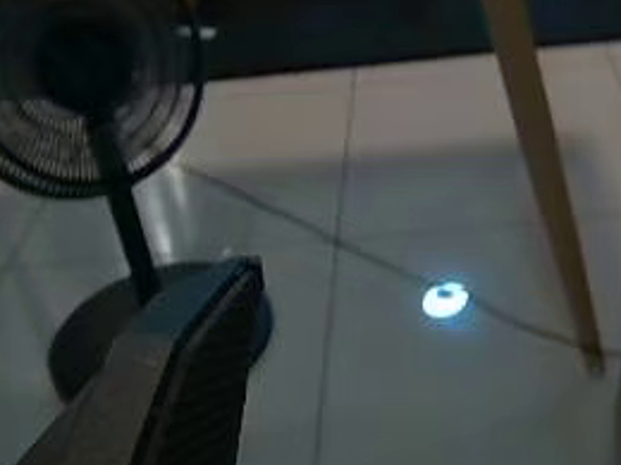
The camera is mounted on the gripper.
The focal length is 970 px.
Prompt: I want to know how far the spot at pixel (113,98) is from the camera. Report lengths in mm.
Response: roughly 1282 mm

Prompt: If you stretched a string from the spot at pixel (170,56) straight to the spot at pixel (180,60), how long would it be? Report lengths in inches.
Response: roughly 0.6 in

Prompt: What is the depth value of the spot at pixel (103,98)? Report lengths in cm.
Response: roughly 128.0 cm

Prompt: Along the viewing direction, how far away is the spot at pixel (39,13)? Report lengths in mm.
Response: roughly 1240 mm

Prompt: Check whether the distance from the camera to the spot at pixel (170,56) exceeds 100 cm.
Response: yes

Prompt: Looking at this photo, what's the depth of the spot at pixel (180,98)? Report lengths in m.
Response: roughly 1.266 m

